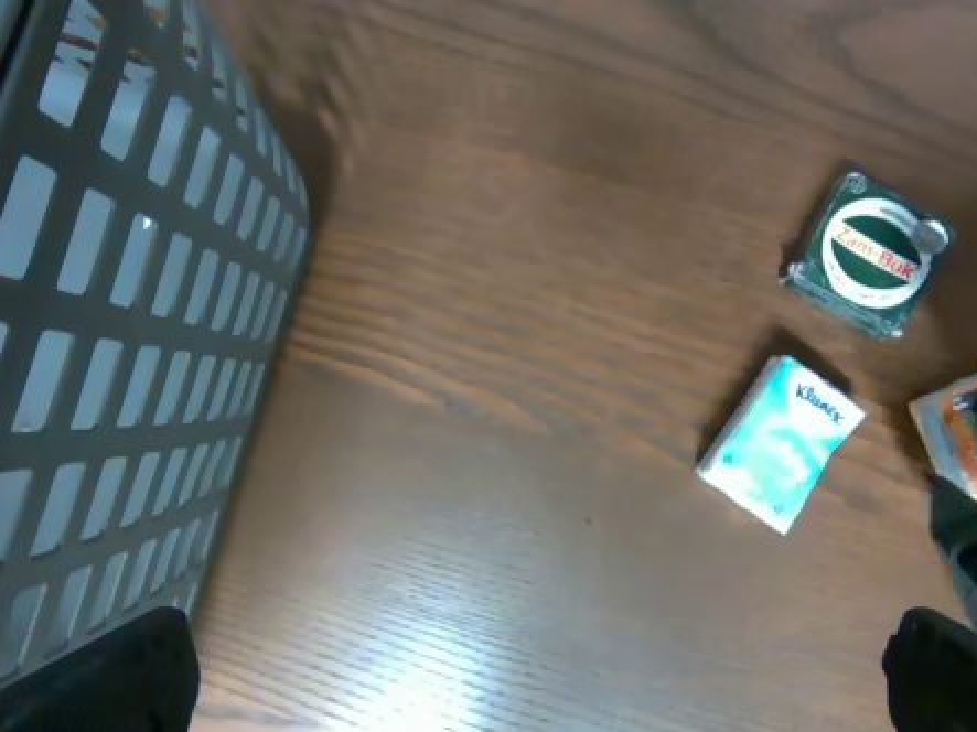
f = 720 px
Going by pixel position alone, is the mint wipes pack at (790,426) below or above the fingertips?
above
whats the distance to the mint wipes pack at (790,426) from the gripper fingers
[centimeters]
28.2cm
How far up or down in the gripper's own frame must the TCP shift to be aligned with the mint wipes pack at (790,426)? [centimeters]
9.3cm down
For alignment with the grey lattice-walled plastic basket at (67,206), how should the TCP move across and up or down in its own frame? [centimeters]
11.1cm to the left and 3.9cm up
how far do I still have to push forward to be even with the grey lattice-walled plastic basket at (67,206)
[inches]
4.0in
